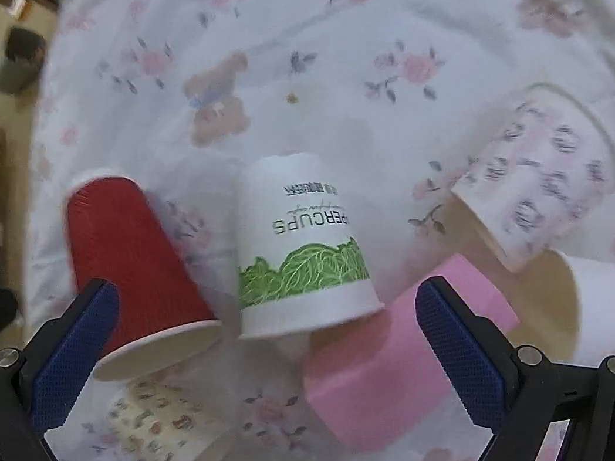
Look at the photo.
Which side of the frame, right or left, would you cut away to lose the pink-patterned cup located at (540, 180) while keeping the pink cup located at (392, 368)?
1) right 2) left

1

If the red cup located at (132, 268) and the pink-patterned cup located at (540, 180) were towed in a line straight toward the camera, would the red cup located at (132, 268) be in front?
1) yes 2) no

2

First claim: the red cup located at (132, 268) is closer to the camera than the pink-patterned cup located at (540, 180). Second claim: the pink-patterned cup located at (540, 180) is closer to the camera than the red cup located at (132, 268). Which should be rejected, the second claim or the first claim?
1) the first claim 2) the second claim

1

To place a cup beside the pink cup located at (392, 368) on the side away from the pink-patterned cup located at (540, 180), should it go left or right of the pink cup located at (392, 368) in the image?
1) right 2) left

2

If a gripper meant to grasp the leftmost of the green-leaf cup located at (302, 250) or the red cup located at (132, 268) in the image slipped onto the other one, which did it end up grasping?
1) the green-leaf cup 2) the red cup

1

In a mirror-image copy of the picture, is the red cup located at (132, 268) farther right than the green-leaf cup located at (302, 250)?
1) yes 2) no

1

